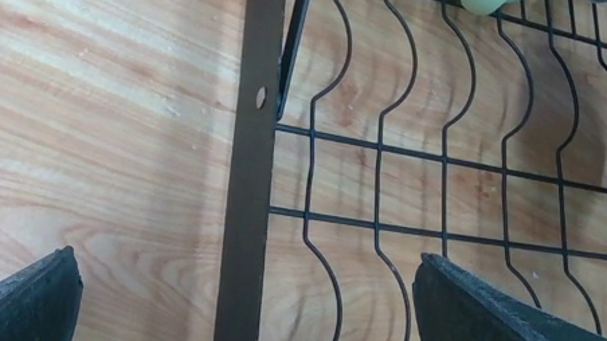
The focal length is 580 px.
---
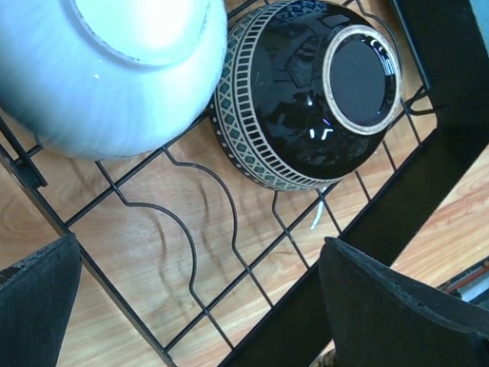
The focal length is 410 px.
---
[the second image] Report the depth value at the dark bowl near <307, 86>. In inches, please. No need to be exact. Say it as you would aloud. eight inches
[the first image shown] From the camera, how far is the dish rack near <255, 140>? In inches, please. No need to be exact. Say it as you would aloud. nine inches
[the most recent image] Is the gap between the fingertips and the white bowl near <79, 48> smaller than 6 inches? yes
